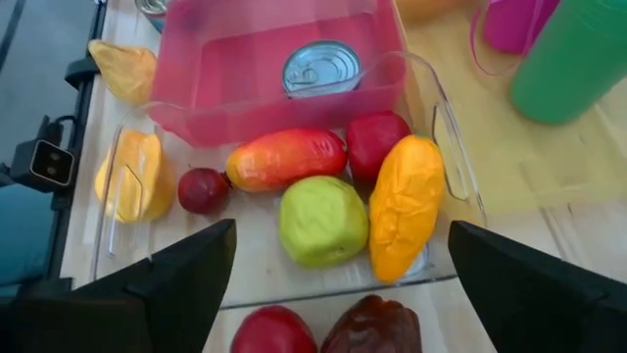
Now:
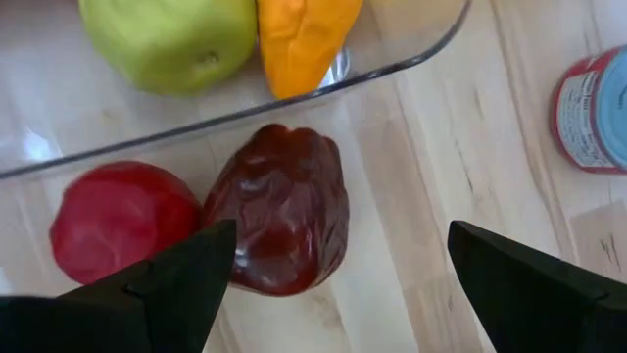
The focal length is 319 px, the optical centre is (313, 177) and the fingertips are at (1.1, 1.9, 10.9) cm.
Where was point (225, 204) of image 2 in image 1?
[337, 346]
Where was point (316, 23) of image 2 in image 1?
[404, 238]
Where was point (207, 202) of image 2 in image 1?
[324, 343]
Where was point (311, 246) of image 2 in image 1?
out of view
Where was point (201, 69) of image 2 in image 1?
[333, 256]
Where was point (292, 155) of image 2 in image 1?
[384, 319]
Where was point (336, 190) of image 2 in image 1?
[414, 350]
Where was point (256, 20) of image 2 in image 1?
[368, 231]
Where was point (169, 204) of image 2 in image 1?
[300, 340]
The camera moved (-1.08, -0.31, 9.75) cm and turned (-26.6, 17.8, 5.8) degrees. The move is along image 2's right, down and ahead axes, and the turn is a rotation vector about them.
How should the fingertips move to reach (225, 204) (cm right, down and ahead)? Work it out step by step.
In image 1: (337, 346)
Lens distortion: small
With the camera's turn undone = (337, 346) rotated by (26.6, -17.8, -5.8) degrees = (246, 187)
Disparity in x = 246 - 225 = 21 px
Pixels from centre = 246 - 313 = -67 px
Depth = (focal length · move right - pixels from centre · move ahead) / disparity = (319 · (-1.08) - (-67) · 9.75) / 21 = (-344.52 - (-653.25)) / 21 = 308.73 / 21 = 14.7 cm
Right of the camera = (x - centre x) · depth / focal length = (225 - 313) · 14.7 / 319 = -4.1 cm
Down from the camera = (y - centre y) · depth / focal length = (204 - 177) · 14.7 / 319 = 1.2 cm
Offset = (right, down, depth) - fingertips = (-4.1, 1.2, 14.7) - (1.1, 1.9, 10.9) = (-5.2, -0.7, 3.8) cm
If I closed now, would that point be between the fingertips? no
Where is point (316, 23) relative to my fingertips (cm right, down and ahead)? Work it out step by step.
In image 1: (404, 238)
Lens distortion: small
With the camera's turn undone = (404, 238) rotated by (26.6, -17.8, -5.8) degrees = (300, 82)
Disparity in y = 82 - 23 = 59 px
Pixels from centre = 82 - 177 = -95 px
Depth = (focal length · move down - pixels from centre · move ahead) / disparity = (319 · (-0.31) - (-95) · 9.75) / 59 = (-98.89 - (-926.25)) / 59 = 827.36 / 59 = 14.0 cm
Right of the camera = (x - centre x) · depth / focal length = (316 - 313) · 14.0 / 319 = 0.1 cm
Down from the camera = (y - centre y) · depth / focal length = (23 - 177) · 14.0 / 319 = -6.8 cm
Offset = (right, down, depth) - fingertips = (0.1, -6.8, 14.0) - (1.1, 1.9, 10.9) = (-1.0, -8.7, 3.1) cm
If I closed now, would that point be between the fingertips? no
